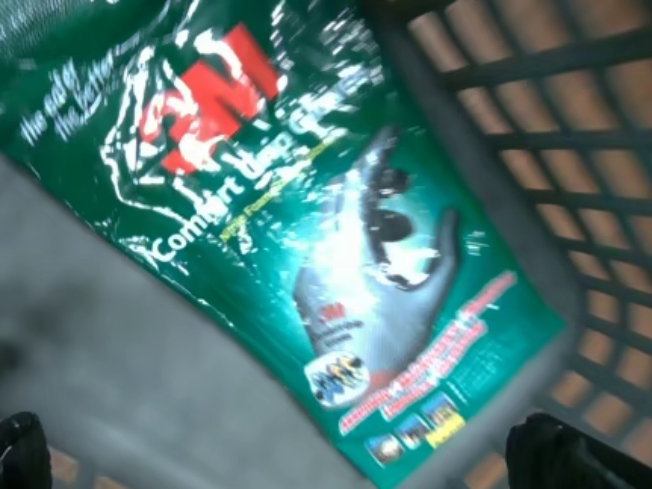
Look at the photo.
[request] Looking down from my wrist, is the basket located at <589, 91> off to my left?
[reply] Nope
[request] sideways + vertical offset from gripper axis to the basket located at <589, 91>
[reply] Right 10.4 centimeters and up 5.3 centimeters
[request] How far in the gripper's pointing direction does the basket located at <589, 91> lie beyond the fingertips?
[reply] Approximately 10.4 centimeters
